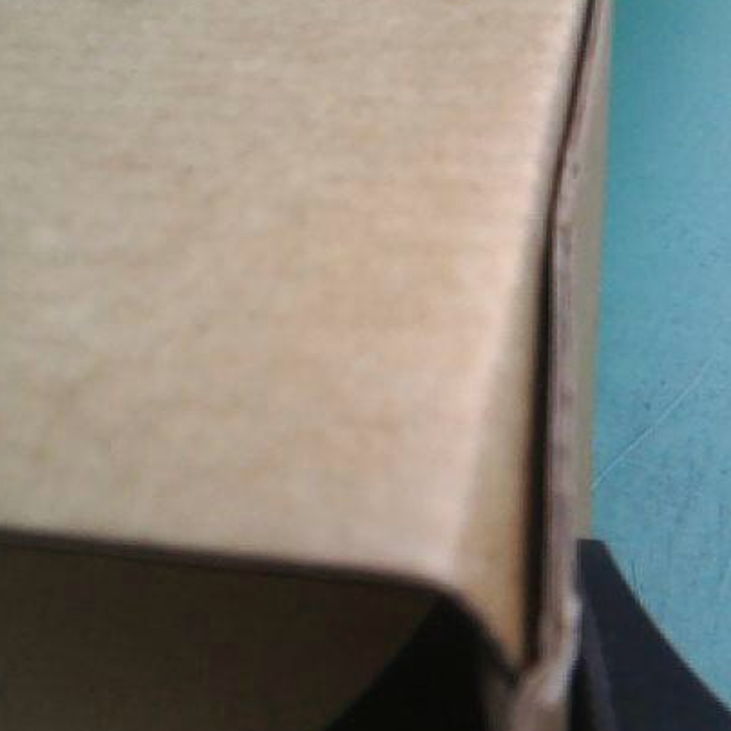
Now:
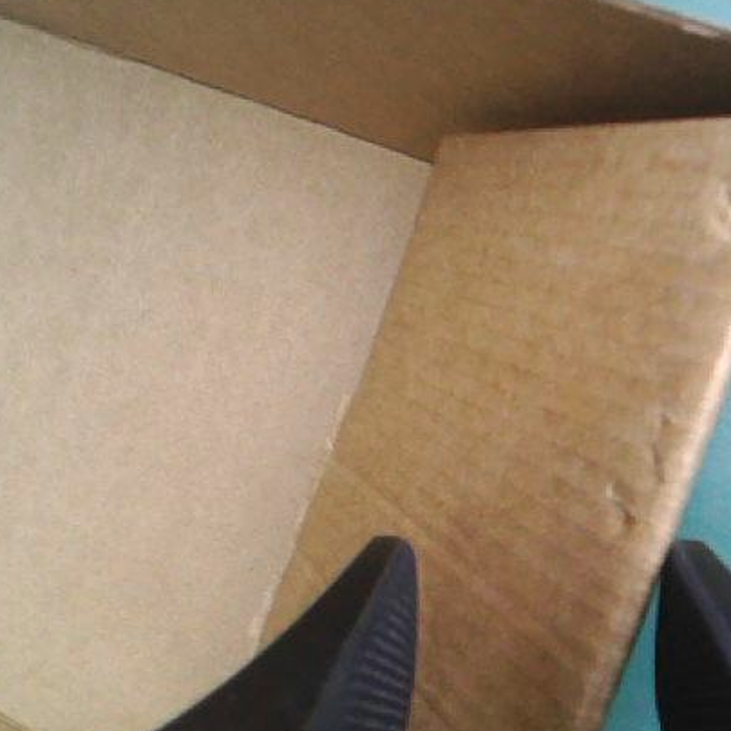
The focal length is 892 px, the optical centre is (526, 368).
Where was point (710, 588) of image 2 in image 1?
on the gripper
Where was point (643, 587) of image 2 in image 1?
moved
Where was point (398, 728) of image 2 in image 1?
on the gripper
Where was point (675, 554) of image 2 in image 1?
on the gripper
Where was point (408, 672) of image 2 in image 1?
on the gripper
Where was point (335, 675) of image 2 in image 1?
on the gripper
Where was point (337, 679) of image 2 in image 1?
on the gripper
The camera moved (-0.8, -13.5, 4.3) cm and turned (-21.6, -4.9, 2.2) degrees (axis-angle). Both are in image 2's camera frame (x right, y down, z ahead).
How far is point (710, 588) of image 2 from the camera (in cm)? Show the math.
In image 1: it moves with the camera, so can't triangulate
Estimated depth ~ 10.2 cm
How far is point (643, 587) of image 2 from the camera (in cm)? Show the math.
In image 1: it moved, so can't triangulate
Estimated depth ~ 11.7 cm
